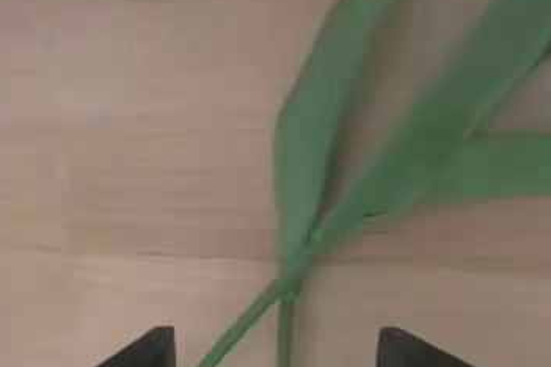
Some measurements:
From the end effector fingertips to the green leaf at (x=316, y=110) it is 7.4cm.
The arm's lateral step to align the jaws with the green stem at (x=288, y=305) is 0.6cm right.
